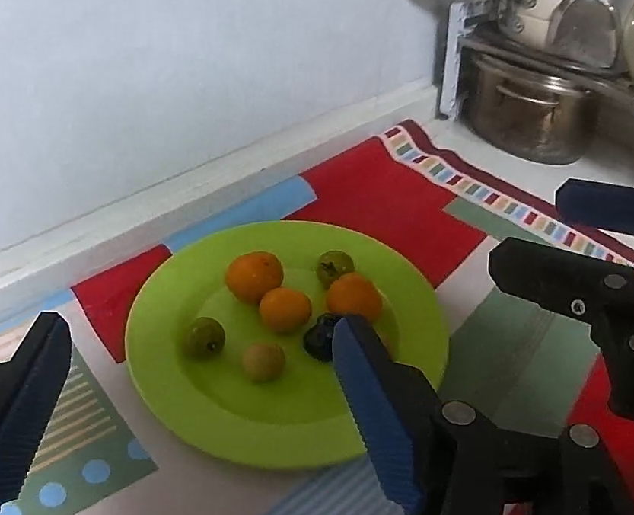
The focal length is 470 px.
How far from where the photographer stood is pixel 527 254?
142 mm

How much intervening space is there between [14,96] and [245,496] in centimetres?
28.2

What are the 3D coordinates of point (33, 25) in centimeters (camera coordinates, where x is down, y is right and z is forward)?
(-14.3, -17.0, 22.3)

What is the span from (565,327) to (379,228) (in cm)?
19.2

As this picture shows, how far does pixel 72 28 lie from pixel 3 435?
0.273 meters

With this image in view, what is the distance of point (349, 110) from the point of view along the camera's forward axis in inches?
19.77

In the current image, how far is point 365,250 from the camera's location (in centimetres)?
37.9

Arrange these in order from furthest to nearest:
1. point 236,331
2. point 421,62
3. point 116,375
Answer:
point 421,62, point 236,331, point 116,375

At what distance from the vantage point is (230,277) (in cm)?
32.7

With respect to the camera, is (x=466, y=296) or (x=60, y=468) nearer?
(x=60, y=468)

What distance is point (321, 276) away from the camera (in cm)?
35.3

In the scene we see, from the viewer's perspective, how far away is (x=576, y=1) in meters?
0.422

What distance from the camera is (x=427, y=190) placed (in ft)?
1.577

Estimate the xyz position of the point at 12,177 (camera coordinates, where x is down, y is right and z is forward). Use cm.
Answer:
(-5.1, -20.4, 26.4)

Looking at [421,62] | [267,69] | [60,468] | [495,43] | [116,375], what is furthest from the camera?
[421,62]

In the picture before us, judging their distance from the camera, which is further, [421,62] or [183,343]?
[421,62]

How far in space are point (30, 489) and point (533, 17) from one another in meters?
0.654

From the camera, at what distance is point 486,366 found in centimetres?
31.6

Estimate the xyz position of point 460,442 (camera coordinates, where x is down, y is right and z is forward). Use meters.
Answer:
(0.033, 0.027, 0.078)

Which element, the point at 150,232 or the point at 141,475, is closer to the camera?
the point at 141,475

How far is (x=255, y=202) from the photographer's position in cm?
42.2

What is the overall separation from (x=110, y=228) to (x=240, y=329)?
129 mm

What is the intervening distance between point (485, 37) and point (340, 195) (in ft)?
0.972
